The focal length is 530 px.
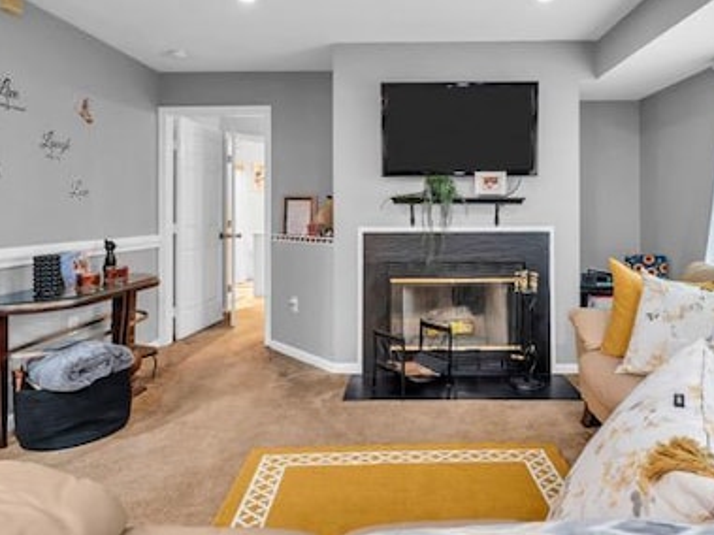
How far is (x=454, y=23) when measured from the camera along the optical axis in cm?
327

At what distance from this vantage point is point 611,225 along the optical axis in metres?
4.62

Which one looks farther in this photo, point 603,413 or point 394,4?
point 394,4

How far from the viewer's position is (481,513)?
7.09 feet

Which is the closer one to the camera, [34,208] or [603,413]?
[603,413]

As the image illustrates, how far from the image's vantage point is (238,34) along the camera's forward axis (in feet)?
11.9

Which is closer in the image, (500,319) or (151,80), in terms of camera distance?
(500,319)

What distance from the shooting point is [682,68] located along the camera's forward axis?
3.39 m

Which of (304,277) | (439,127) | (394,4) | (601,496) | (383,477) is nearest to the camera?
(601,496)

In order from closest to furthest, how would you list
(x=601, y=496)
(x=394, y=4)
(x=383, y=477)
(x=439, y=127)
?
(x=601, y=496) → (x=383, y=477) → (x=394, y=4) → (x=439, y=127)

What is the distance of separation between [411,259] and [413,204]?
0.39m

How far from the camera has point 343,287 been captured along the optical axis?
12.9ft

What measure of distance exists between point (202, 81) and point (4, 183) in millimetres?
2038

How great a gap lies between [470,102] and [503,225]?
0.91 m

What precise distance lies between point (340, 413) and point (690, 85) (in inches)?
135

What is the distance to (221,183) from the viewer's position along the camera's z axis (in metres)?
5.60

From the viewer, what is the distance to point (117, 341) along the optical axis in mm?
3725

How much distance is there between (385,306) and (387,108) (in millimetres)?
1412

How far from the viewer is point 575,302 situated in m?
3.76

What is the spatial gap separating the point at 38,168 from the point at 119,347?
3.95 ft

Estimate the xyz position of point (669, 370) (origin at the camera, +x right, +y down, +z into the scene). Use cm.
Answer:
(72, 23, 118)

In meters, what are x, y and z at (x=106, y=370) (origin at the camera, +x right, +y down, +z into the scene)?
(-1.31, 0.53, 3.04)

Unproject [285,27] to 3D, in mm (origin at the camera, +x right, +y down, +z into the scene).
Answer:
(-463, -1590, 3434)
